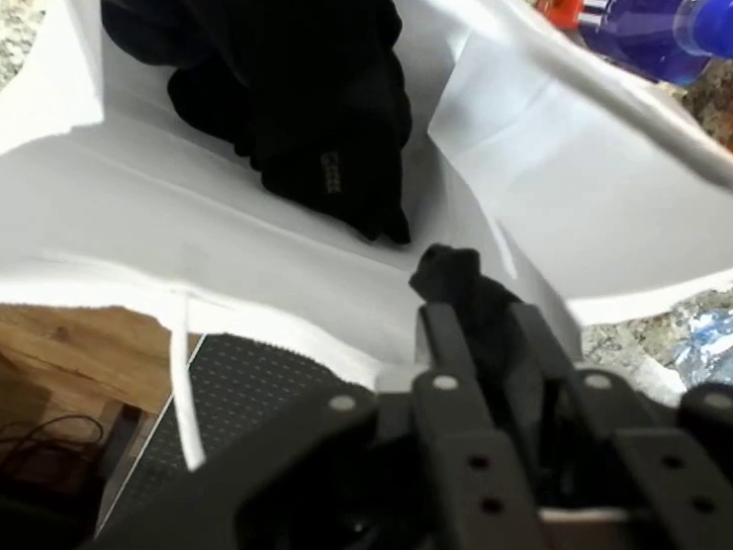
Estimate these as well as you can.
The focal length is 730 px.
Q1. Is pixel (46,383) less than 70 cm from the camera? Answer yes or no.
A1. no

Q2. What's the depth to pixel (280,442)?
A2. That's 10.8 cm.

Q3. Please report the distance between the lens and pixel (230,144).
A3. 45.7 cm.

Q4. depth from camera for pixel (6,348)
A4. It's about 145.7 cm away.

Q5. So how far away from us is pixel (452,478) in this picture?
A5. It's roughly 9.4 cm from the lens.

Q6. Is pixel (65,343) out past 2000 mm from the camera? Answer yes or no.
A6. no

